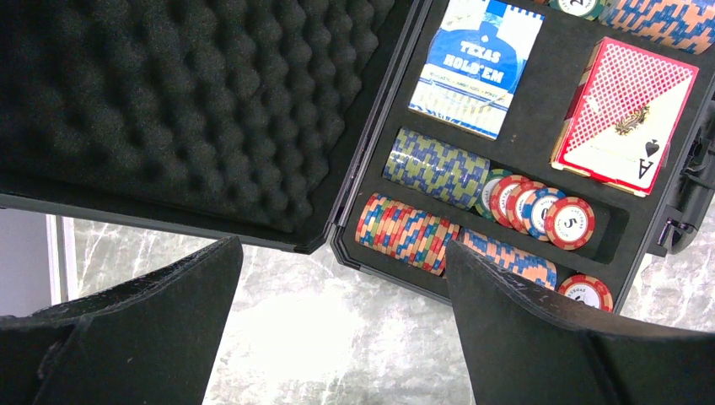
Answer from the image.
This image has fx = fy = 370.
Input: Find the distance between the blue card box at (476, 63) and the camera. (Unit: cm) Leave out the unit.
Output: 24.7
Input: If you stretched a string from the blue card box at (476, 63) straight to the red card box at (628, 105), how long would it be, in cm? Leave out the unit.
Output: 10.5
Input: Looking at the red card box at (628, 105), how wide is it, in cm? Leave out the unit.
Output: 6.6
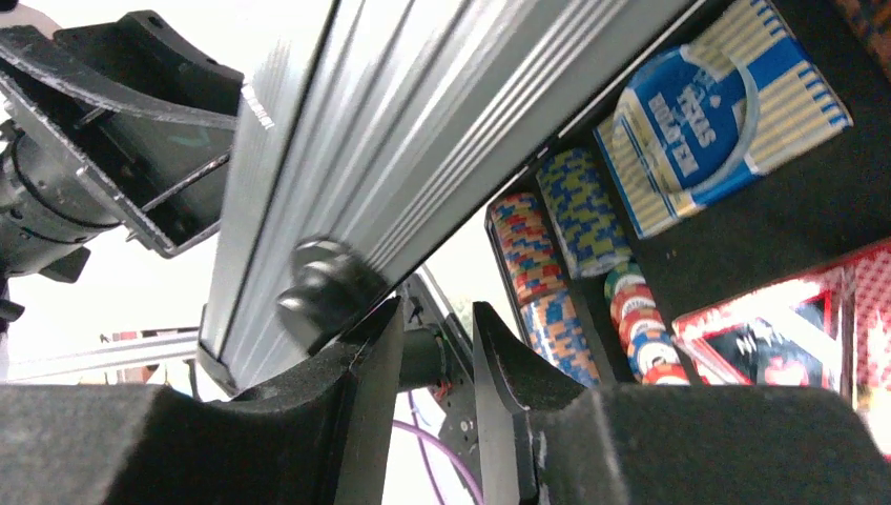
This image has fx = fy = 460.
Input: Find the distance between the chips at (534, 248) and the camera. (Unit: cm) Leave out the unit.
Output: 28.5
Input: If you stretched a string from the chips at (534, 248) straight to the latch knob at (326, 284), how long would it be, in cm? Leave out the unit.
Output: 19.3
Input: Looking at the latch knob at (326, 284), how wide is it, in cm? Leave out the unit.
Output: 2.7
